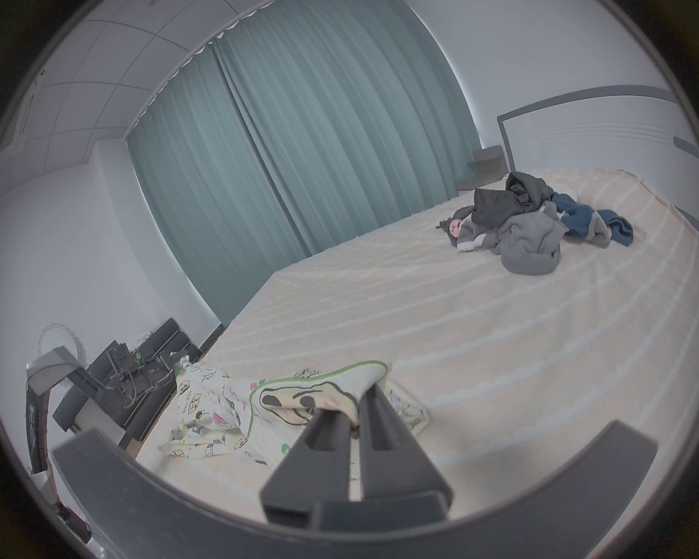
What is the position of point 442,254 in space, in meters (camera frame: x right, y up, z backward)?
(0.294, 0.078, -0.555)

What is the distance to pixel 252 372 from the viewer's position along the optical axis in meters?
0.443

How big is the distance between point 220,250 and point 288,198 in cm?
95.2

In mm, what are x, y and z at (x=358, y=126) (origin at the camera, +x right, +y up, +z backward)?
(70, 1140, -1171)

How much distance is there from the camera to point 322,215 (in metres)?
1.484

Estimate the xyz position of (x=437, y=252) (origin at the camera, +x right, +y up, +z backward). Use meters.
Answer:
(0.293, 0.091, -0.589)

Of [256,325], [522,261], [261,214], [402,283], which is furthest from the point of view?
[261,214]

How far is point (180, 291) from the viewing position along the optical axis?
1736mm

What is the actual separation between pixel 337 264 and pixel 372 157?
94.7 centimetres

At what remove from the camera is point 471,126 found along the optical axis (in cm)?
112.2

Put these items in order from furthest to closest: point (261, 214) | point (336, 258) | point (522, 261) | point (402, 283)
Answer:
point (261, 214) > point (336, 258) > point (402, 283) > point (522, 261)

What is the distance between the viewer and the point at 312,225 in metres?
1.529

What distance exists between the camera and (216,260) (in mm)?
1761

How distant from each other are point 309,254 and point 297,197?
50.2 centimetres

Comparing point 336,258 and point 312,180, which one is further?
point 312,180

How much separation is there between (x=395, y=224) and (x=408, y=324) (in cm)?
91.2

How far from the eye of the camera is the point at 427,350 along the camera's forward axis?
0.299 metres

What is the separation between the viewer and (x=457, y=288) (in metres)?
0.397

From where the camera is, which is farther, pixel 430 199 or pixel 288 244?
pixel 288 244

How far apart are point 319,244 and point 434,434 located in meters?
1.548

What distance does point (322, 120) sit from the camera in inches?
45.67

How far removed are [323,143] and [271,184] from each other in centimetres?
53.7

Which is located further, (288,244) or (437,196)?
(288,244)
